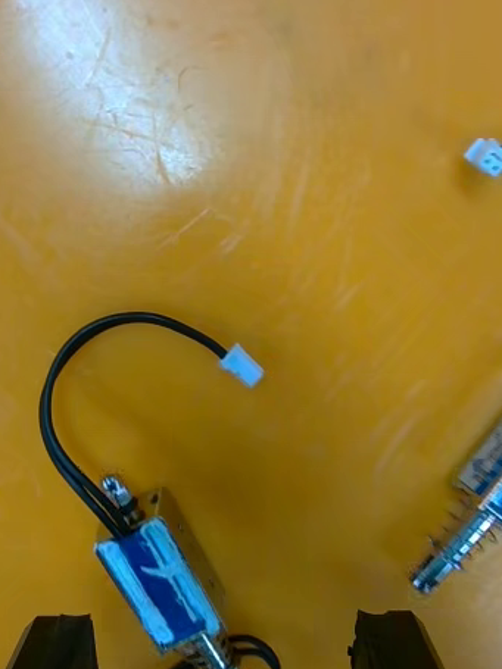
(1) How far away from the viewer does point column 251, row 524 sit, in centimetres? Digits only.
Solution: 12.7
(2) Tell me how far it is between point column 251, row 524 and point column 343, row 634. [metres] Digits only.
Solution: 0.036
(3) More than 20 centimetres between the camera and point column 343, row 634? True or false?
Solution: false
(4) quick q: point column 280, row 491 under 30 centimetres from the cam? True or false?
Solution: true
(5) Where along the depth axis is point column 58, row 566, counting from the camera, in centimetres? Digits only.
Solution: 12.5
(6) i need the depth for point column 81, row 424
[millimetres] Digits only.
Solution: 120
